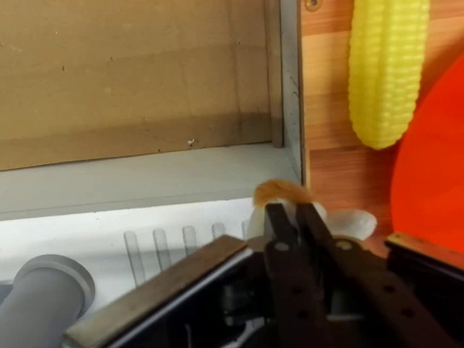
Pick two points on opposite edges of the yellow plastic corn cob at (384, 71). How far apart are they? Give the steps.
Physical size ≈ 3.1 cm
Edges: (348, 68), (421, 75)
Size in the image = √((421 − 348)² + (75 − 68)²) = 73 px
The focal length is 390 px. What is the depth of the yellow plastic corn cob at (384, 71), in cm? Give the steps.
Depth = focal length × physical size ÷ size in the image = 390 × 3.1 ÷ 73 = 16.6 cm
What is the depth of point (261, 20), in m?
0.28
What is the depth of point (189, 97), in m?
0.30
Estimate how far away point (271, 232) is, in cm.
14.9
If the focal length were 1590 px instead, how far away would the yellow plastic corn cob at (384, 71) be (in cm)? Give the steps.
Depth = focal length × physical size ÷ size in the image = 1590 × 3.1 ÷ 73 = 67.5 cm
